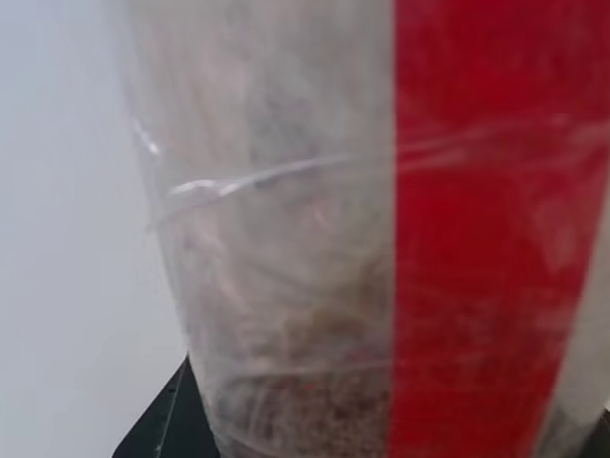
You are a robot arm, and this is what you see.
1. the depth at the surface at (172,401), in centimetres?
6.8 centimeters
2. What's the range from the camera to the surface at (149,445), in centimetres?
6.3 centimeters
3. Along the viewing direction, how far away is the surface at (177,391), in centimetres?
6.9 centimeters
